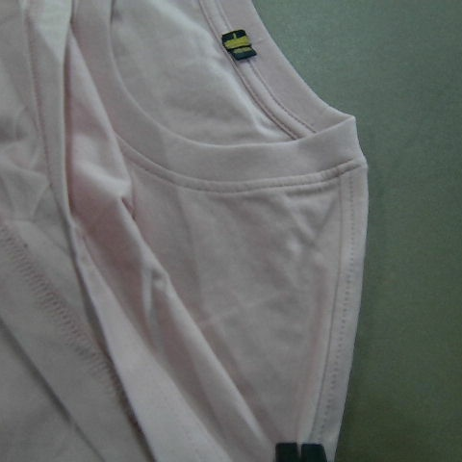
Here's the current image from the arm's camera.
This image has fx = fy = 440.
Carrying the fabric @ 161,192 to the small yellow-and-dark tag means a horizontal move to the right in the frame.
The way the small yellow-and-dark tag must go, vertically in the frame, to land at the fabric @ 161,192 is down.
